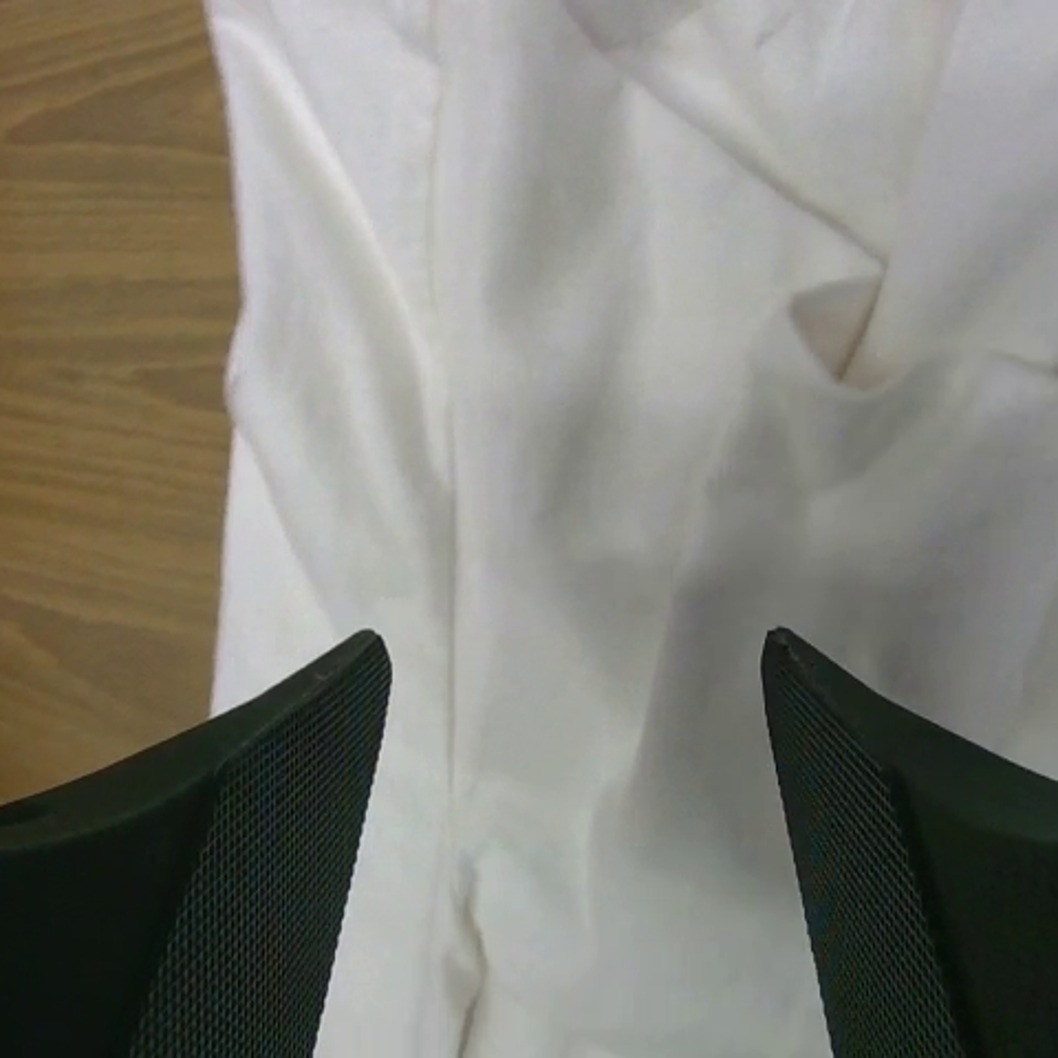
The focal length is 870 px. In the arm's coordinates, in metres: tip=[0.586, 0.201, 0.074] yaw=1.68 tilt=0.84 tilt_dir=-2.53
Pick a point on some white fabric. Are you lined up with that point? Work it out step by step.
White fabric: pixel (675, 329)
Going straight down, the gripper lands at: (673, 594)
Gap right in the image ≈ 0.001 m
Gap up in the image ≈ 0.055 m
Image right, in the arm's axes = (cos(yaw), sin(yaw)) = (cos(1.68), sin(1.68)) = (-0.109, 0.994)
Image up, in the arm's axes = (-sin(yaw), cos(yaw)) = (-0.994, -0.109)
Move = gap right × image right + gap up × image up = 0.001 × (-0.109, 0.994) + 0.055 × (-0.994, -0.109) = (-0.055, -0.005) m
New position = tip + move = (0.586, 0.201) + (-0.055, -0.005) = (0.531, 0.196) m
Distance to move = √((-0.055)² + (-0.005)²) = 0.055 m
Lined up (within 0.02 m)? 0.055 ≥ 0.02, so no
